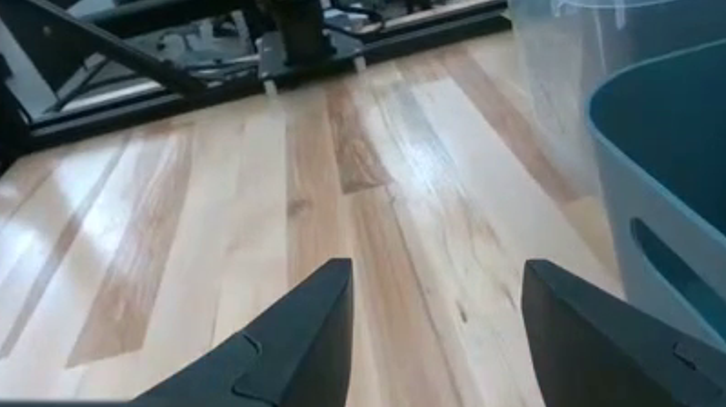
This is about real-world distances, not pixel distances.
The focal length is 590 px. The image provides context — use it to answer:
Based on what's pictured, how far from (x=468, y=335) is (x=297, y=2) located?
18.40 inches

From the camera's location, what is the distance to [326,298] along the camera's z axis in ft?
0.286

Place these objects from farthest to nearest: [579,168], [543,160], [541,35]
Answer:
[543,160] → [579,168] → [541,35]

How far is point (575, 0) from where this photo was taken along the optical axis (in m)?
0.251

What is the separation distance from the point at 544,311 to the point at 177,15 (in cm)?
114.4

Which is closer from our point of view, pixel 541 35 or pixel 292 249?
pixel 541 35

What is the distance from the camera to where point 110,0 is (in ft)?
3.682

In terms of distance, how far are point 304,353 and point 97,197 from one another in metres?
0.533

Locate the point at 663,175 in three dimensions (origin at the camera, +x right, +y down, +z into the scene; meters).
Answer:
(0.130, -0.012, 0.249)

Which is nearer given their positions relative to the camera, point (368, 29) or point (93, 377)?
point (93, 377)

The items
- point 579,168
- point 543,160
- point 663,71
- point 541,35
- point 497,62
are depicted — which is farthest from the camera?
point 497,62

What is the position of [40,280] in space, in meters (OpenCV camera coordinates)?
(-0.237, 0.056, 0.443)

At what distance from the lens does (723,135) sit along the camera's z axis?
248mm

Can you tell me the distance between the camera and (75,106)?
80.7 cm

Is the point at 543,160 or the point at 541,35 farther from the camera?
the point at 543,160

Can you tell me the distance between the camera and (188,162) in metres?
0.569

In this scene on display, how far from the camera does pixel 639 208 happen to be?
18.1 cm

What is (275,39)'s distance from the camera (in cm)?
78.6

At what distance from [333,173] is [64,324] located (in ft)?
0.713

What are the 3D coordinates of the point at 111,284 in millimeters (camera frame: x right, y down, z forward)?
(-173, 55, 415)

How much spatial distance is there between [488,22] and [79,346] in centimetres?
54.8

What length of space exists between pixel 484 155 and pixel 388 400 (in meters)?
0.229

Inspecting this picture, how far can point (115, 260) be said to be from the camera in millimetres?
444
